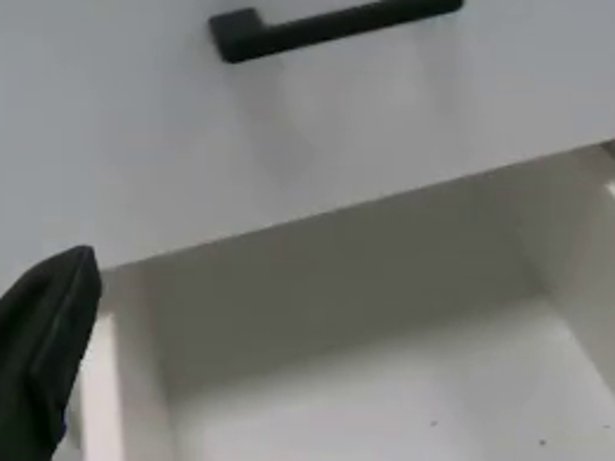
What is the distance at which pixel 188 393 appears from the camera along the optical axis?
0.525 meters

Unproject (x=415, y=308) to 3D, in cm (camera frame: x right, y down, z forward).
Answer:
(7.8, 5.8, 56.0)

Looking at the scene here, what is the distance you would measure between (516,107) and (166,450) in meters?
0.277

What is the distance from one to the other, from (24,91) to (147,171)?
60 mm

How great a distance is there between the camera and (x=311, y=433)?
0.492 meters

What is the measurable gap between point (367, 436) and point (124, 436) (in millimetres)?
184

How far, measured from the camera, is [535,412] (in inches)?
18.94

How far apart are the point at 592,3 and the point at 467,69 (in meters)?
0.063

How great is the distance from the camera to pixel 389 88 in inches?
14.00

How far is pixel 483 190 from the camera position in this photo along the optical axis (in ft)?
2.045

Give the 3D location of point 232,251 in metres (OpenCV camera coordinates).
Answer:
(-0.059, 0.018, 0.622)

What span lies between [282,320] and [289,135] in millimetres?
235

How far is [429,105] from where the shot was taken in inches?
14.40

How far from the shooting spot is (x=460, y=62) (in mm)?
358

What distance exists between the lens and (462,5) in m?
0.342

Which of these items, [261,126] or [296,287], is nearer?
[261,126]

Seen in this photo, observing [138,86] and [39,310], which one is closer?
[39,310]

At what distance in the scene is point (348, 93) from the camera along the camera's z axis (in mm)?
352

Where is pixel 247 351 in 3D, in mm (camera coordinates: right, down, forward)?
(-43, 86, 548)

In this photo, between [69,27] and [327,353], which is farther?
[327,353]

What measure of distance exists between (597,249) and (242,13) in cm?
26.4

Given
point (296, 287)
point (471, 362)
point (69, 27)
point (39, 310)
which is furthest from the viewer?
point (296, 287)

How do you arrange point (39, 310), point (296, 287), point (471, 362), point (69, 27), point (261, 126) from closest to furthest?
1. point (39, 310)
2. point (69, 27)
3. point (261, 126)
4. point (471, 362)
5. point (296, 287)
